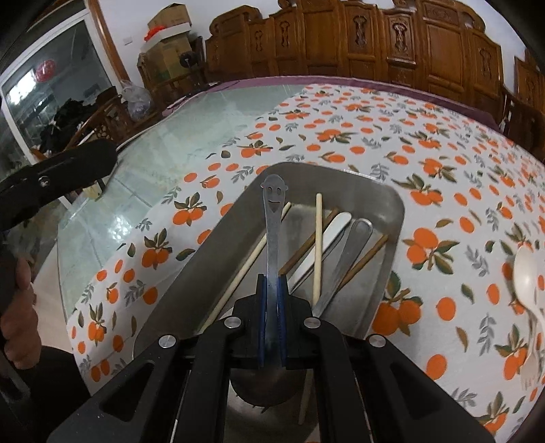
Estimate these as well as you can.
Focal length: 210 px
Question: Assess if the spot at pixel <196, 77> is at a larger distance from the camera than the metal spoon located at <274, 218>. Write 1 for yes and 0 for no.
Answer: 1

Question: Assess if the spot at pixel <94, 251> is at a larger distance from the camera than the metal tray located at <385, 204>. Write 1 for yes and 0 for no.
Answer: 1

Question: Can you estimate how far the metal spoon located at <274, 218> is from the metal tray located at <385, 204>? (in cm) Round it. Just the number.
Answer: 9

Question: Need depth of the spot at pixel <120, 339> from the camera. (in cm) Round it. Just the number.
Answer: 16

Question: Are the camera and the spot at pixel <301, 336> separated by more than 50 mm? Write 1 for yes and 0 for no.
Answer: 1

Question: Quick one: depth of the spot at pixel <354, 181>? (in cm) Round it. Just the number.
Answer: 16

